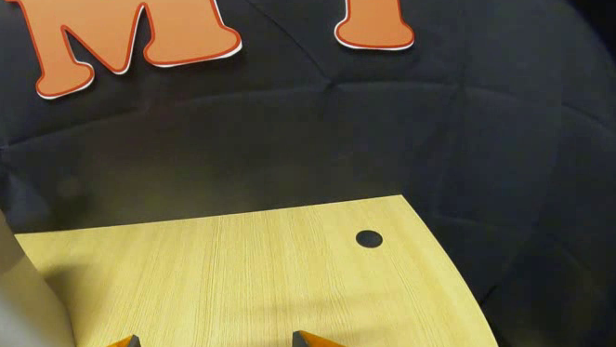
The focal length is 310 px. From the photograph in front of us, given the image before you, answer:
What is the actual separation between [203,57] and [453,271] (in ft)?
1.917

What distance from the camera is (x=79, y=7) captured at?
28.5cm

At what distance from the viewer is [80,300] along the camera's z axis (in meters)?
0.386

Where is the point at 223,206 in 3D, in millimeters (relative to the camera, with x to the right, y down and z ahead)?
(-176, 77, 600)

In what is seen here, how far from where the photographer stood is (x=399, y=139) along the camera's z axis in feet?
1.893

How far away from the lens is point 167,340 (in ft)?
1.131

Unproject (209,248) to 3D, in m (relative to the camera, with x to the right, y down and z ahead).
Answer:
(-0.188, 0.167, 0.537)

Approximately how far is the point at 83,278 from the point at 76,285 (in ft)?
0.073

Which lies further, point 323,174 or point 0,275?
point 323,174

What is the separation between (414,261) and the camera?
51.0cm

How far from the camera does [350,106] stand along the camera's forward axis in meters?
0.513

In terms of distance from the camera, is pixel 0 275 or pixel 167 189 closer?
pixel 0 275

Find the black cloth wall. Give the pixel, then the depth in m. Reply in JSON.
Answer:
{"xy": [260, 129], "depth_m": 0.507}

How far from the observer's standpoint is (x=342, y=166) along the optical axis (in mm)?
593

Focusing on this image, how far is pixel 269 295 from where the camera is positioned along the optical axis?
0.443m

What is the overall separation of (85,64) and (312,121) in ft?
1.300

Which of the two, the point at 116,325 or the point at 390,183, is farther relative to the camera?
the point at 390,183

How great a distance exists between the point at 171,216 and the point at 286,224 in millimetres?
254
